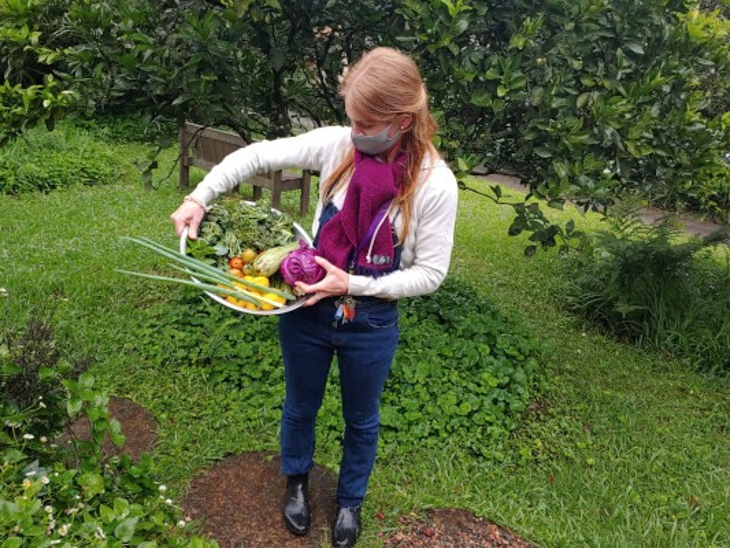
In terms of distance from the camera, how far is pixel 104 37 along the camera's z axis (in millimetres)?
3233

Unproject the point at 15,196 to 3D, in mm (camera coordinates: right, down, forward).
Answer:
(-3718, -824, 7219)

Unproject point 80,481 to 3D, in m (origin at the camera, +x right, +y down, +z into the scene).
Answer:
(-0.87, 0.63, 2.07)

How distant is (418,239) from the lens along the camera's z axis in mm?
2182

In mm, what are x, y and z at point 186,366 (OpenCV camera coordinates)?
(-1044, 542, 3975)

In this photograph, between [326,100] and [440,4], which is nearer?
[440,4]

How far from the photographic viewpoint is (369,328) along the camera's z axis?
2295 millimetres

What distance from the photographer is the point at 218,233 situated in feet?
7.90

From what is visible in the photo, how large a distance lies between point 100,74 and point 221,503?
2078 mm

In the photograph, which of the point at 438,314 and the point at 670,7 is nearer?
the point at 670,7

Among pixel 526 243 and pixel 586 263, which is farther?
pixel 526 243

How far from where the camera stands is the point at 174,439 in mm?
3360

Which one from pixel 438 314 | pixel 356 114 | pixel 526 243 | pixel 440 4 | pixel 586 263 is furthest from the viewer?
pixel 526 243

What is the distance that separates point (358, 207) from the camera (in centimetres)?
214

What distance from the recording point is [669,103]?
352 centimetres

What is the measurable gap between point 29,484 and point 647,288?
175 inches

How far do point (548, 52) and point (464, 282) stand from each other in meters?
2.79

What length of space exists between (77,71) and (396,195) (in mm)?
2124

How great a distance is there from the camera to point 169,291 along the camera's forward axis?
4.91 m

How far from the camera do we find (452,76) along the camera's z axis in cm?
325

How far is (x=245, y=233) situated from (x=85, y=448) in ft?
2.97

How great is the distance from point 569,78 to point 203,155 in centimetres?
608

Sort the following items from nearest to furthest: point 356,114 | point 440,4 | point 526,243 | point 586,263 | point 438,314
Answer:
point 356,114
point 440,4
point 438,314
point 586,263
point 526,243
